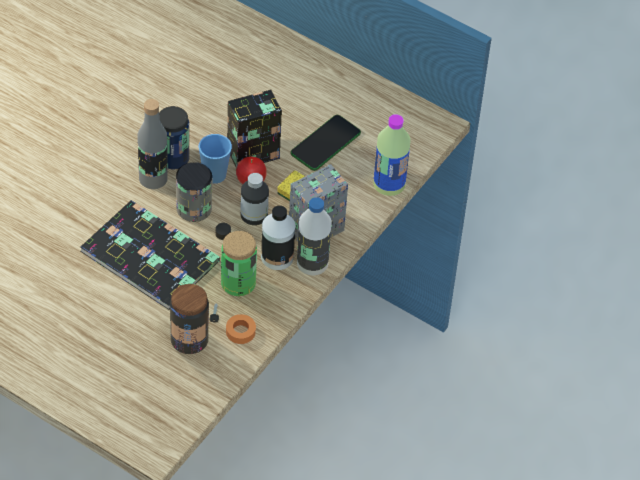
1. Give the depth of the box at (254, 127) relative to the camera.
Approximately 4.55 meters.
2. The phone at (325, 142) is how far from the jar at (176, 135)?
Approximately 0.34 meters.
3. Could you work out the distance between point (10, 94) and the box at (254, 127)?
Approximately 0.57 meters.
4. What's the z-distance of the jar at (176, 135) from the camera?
Approximately 4.54 meters.
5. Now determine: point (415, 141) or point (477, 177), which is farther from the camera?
Point (477, 177).
